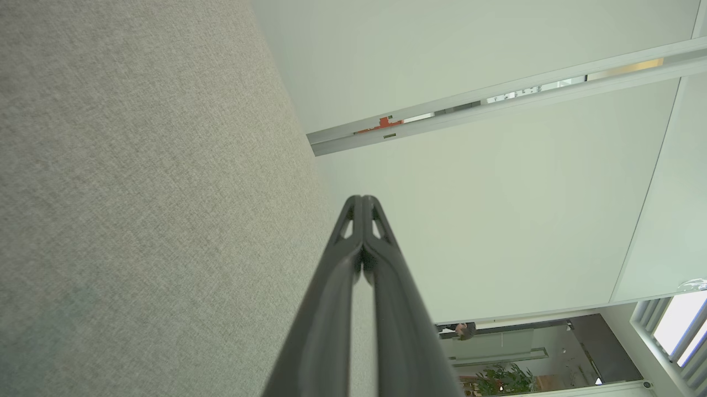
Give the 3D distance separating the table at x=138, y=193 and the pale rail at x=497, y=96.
About 77 cm.
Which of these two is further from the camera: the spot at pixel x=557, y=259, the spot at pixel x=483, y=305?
The spot at pixel x=483, y=305.
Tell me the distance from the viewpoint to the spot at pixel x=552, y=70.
About 65 cm.
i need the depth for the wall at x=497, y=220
About 91 cm.
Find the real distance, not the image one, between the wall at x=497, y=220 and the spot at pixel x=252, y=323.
About 89 cm.
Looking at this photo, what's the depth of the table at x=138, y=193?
About 16 cm.
